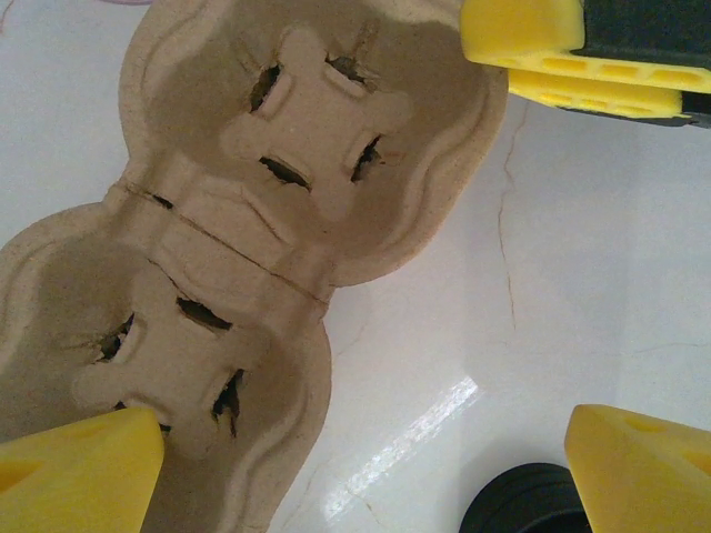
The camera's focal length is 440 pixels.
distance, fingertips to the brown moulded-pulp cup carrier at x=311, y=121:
119 mm.
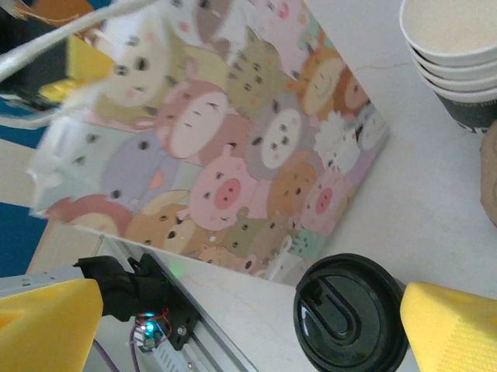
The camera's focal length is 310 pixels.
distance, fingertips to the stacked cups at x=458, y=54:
184 mm.
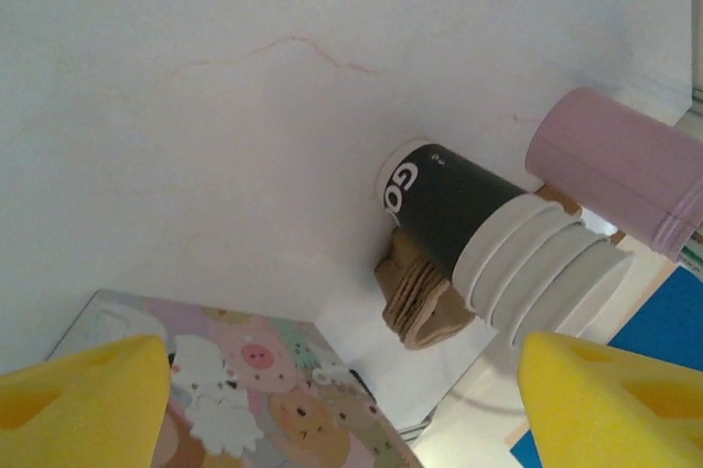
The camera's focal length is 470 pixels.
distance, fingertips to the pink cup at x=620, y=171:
404 mm.
